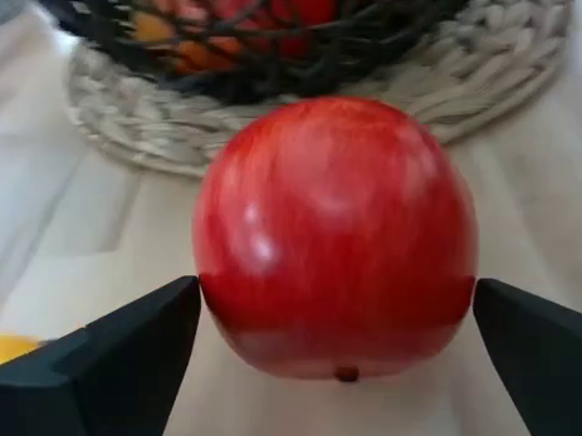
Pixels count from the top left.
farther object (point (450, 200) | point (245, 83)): Point (245, 83)
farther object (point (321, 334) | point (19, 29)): Point (19, 29)
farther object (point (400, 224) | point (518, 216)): Point (518, 216)
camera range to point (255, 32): 17.2 cm
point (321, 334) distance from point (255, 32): 13.6 cm
